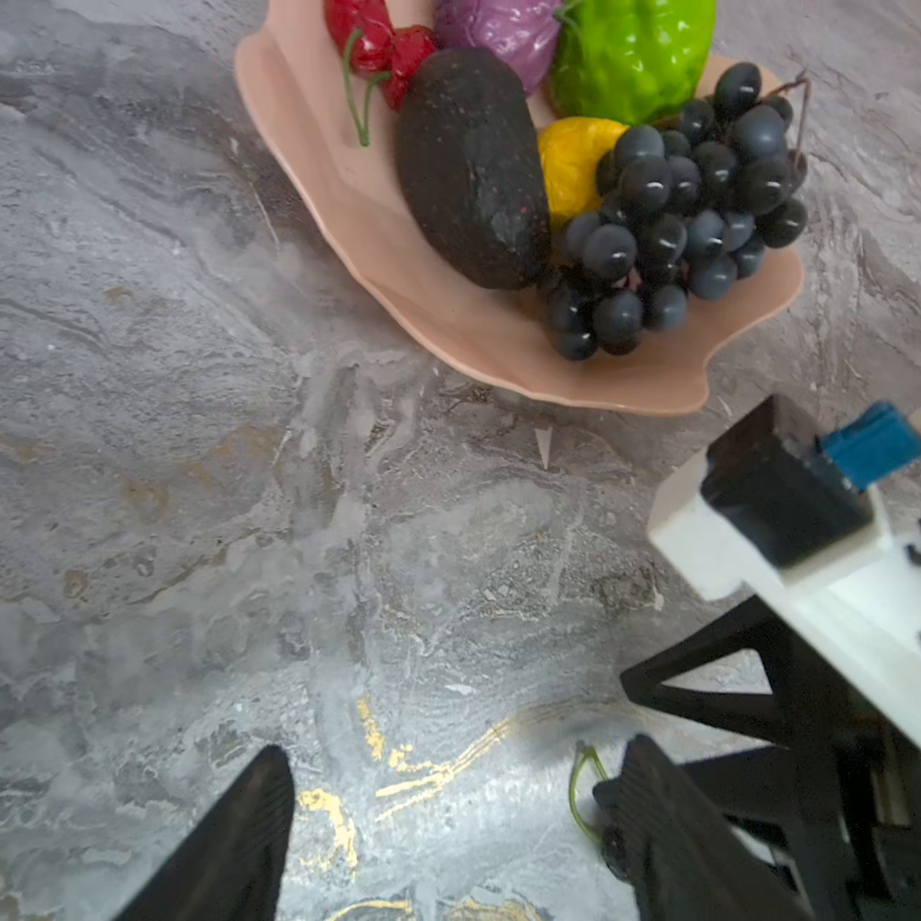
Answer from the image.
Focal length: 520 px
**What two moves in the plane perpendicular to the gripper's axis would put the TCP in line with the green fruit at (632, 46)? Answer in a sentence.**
Go 3.0 inches right and 5.5 inches up.

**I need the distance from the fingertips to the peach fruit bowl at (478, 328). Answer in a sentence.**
That's about 6.7 inches.

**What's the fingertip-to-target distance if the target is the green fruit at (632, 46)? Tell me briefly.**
Roughly 10.0 inches.

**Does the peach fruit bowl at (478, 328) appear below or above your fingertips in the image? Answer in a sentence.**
In the image, the peach fruit bowl at (478, 328) is above the fingertips.

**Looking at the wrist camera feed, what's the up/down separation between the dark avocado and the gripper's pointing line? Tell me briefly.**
4.2 inches up relative to the gripper axis.

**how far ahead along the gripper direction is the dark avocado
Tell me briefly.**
Close to 6.6 inches.

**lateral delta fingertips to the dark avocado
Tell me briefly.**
Something like 0.3 inches right.

